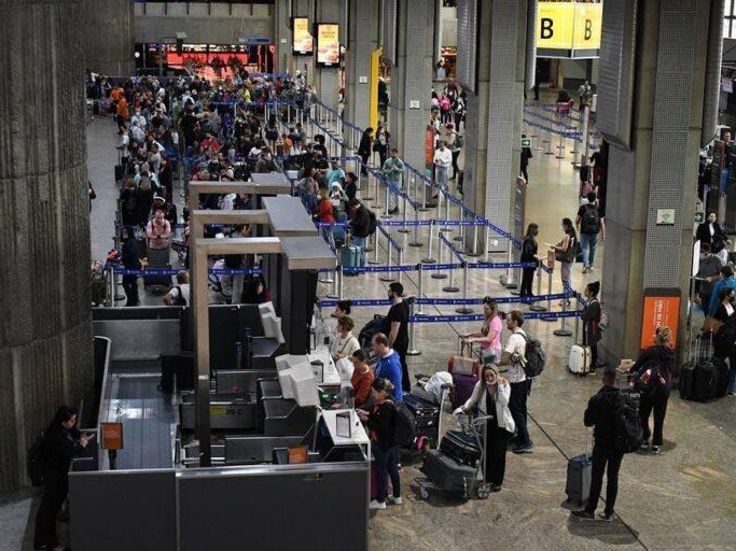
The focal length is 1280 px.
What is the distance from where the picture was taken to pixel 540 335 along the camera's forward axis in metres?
19.3

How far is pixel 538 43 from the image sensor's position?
2584 centimetres

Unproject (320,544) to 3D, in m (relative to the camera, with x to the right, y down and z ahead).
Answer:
(-0.42, 2.36, 11.24)

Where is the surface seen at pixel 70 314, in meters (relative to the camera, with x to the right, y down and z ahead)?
(-3.08, 0.41, 13.26)

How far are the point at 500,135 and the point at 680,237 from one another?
826cm

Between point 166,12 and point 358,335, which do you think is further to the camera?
point 166,12

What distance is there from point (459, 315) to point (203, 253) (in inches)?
292

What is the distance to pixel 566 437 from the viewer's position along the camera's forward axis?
14724mm

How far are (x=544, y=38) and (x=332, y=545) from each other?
16.6 m

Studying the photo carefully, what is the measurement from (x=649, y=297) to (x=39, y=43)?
28.1 ft

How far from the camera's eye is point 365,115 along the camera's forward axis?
132 ft

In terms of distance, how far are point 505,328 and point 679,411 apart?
317 cm

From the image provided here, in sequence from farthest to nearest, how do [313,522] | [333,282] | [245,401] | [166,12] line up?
[166,12]
[333,282]
[245,401]
[313,522]

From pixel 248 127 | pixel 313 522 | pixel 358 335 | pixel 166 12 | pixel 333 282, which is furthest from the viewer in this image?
pixel 166 12

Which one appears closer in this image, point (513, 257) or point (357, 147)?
point (513, 257)

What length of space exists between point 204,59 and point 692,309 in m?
51.9

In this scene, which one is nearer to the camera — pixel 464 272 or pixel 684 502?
pixel 684 502

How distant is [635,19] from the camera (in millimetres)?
16242

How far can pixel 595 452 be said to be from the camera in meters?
12.3

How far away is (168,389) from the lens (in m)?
16.1

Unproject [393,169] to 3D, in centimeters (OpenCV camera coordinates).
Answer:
(60, -248, 2986)

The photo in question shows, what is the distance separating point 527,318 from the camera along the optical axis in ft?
65.9

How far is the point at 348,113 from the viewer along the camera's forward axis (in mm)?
41905
